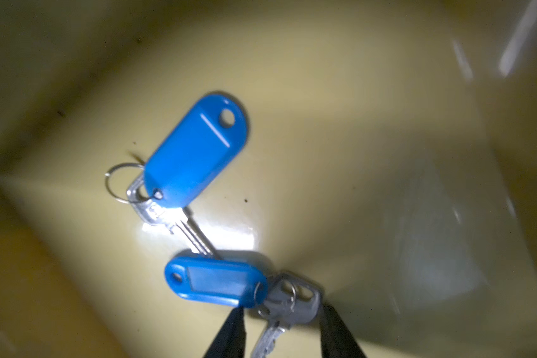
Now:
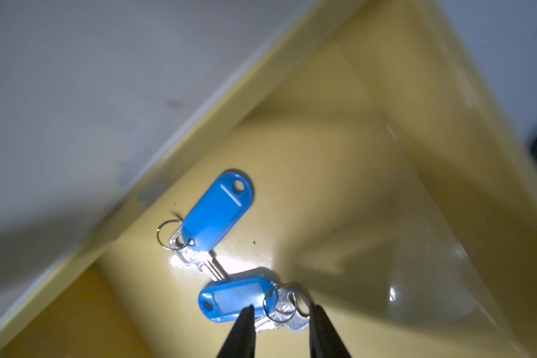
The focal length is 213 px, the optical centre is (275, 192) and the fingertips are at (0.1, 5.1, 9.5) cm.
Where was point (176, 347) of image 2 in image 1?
[141, 325]
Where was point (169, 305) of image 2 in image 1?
[131, 276]
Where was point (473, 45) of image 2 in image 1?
out of view
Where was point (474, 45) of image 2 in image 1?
out of view
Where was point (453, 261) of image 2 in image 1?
[492, 230]
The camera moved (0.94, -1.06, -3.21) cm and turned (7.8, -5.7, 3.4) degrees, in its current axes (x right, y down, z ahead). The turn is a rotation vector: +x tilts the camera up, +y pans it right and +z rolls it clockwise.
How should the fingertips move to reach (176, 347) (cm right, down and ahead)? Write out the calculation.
Same point in image 1: (141, 325)
Lens distortion: small, but non-square pixels can throw off triangulation
Estimated depth ~ 14.5 cm
Right of the camera ~ -6.8 cm
Down from the camera ~ 9.8 cm
Offset = (right, down, depth) - fingertips = (-6.8, 9.8, 14.5) - (0.1, 5.1, 9.5) = (-6.9, 4.7, 5.0) cm
Between the fingers? no
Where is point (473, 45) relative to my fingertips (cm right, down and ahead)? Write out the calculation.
Same point in image 1: out of view, so can't triangulate
Estimated depth ~ 8.6 cm
Right of the camera ~ 8.0 cm
Down from the camera ~ -5.6 cm
Offset = (right, down, depth) - fingertips = (8.0, -5.6, 8.6) - (0.1, 5.1, 9.5) = (7.9, -10.7, -0.9) cm
Between the fingers? no
